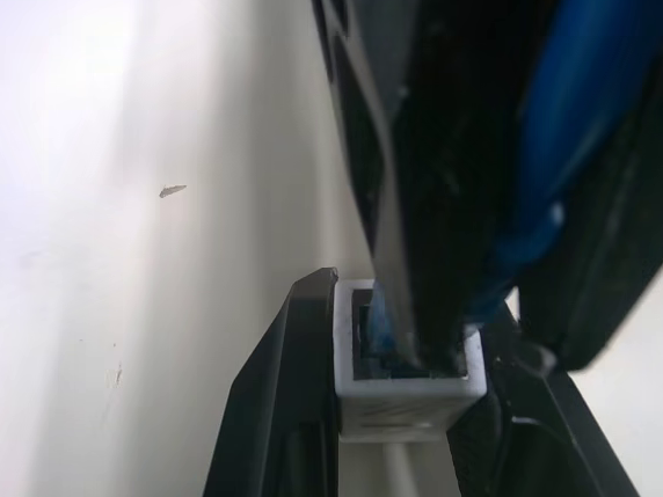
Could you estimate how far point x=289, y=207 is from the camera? about 4.7 in
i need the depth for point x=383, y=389 about 2.5 in
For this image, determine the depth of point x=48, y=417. about 3.8 in
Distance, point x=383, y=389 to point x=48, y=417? about 3.0 in
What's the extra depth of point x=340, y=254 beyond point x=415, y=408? about 1.8 in
